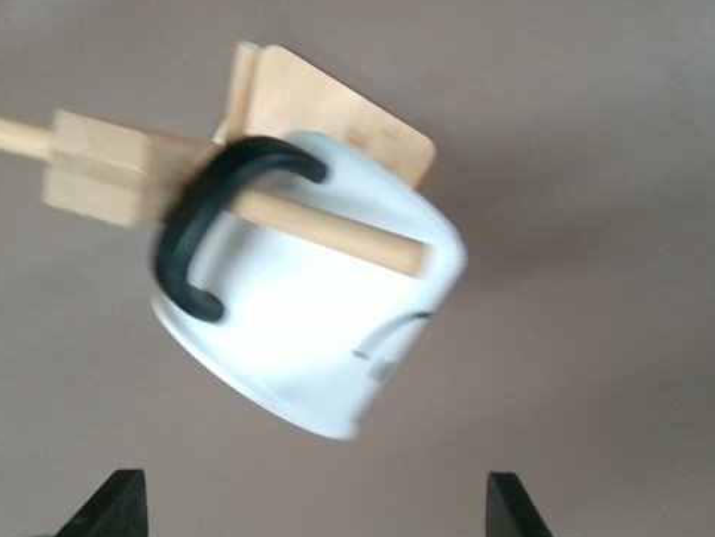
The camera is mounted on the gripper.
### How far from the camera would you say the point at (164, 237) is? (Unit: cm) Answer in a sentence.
It's roughly 17.3 centimetres from the lens.

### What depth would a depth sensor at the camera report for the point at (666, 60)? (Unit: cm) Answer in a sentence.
It's 44.7 centimetres away.

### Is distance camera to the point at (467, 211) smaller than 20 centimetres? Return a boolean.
false

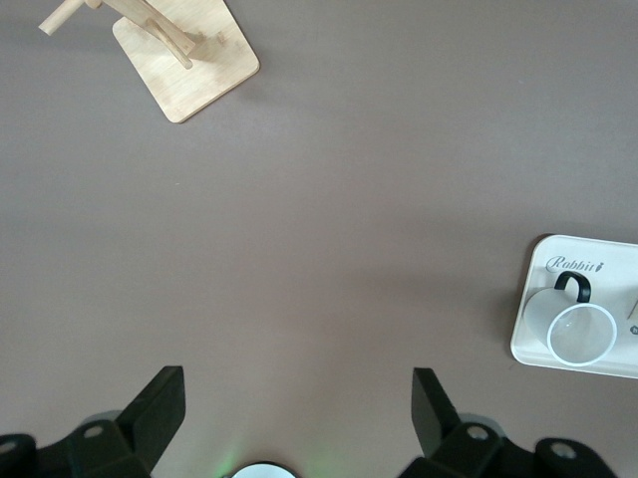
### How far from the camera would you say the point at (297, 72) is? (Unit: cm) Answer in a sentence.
It's roughly 56.1 centimetres from the lens.

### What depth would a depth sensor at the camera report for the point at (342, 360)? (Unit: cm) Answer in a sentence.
It's 65.6 centimetres away.

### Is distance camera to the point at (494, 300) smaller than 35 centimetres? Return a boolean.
false

